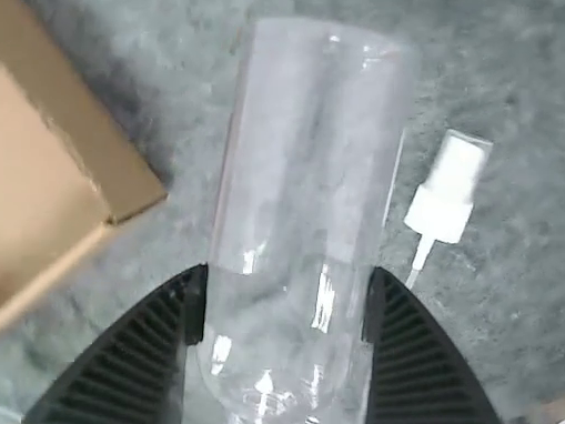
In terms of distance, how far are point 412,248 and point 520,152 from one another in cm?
5.9

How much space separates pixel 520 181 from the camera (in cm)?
20.4

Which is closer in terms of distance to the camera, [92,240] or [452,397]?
[452,397]

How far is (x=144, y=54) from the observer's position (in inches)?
9.00

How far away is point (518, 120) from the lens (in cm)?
19.9

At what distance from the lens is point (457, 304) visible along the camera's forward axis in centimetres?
22.3

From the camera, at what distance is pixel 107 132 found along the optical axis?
228 millimetres

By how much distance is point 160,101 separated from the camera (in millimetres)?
233

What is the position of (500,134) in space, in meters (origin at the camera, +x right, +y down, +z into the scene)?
(0.088, -0.031, 0.202)

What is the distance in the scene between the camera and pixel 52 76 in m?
0.217

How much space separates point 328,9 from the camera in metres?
0.204

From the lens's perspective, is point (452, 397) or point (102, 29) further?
point (102, 29)

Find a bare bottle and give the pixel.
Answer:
(303, 181)

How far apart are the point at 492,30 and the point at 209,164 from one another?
132 millimetres

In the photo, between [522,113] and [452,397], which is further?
[522,113]

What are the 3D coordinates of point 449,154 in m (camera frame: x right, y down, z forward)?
(0.066, -0.023, 0.197)

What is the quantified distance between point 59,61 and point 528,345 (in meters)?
0.247

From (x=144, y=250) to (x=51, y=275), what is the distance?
0.060 m
